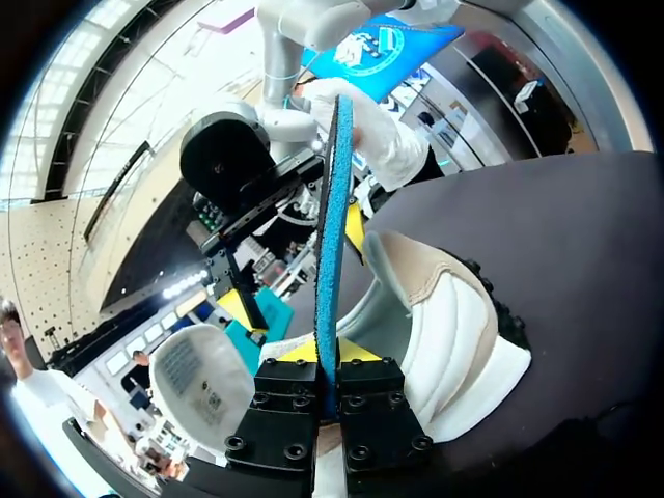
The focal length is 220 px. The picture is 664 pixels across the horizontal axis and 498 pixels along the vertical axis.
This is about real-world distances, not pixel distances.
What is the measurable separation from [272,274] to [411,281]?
21.330 ft

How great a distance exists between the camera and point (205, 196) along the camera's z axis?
0.514 ft

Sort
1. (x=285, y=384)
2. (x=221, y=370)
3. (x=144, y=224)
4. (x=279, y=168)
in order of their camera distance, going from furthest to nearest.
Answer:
1. (x=144, y=224)
2. (x=279, y=168)
3. (x=221, y=370)
4. (x=285, y=384)

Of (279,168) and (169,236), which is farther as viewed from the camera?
(169,236)

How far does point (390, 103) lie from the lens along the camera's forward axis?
3.361m

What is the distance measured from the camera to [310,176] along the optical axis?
16.6 centimetres

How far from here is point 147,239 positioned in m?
4.654

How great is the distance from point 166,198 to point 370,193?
5.945m

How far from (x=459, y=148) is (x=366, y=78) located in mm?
1062

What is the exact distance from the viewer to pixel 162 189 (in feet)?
14.255

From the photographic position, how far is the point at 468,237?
247 mm

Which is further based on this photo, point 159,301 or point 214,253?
point 159,301

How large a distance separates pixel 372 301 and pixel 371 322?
1.4 cm

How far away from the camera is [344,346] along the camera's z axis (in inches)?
4.01

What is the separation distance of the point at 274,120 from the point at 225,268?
0.248 metres

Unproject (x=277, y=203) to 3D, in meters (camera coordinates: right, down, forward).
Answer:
(-0.048, -0.046, 0.193)

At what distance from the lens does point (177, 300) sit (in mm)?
5145

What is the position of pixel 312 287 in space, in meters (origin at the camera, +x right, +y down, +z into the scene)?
(-0.066, 0.129, 0.835)

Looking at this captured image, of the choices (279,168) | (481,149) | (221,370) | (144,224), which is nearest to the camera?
(221,370)

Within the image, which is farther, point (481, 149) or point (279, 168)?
point (481, 149)

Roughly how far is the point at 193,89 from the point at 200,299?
5687 mm

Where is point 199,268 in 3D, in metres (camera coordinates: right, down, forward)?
(-3.707, 0.398, 5.466)

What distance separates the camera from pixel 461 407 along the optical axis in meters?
0.071
